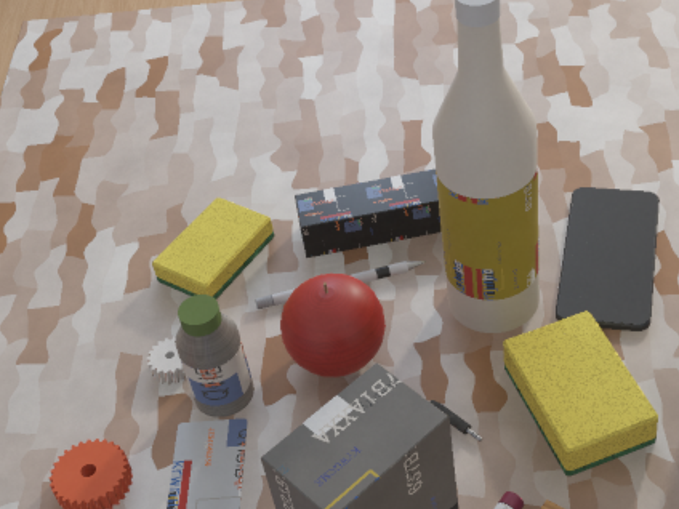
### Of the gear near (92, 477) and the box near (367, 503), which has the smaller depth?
The box.

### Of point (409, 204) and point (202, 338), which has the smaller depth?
Point (202, 338).

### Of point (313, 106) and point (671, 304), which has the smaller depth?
Point (671, 304).

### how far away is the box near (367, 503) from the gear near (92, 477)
Approx. 28.3 cm.

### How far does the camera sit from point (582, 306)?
Approx. 98.5 cm.

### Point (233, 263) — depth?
Approx. 105.5 cm.

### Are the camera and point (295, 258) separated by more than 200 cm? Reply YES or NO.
NO.

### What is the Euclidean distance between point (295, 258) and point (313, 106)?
Approx. 20.9 cm.

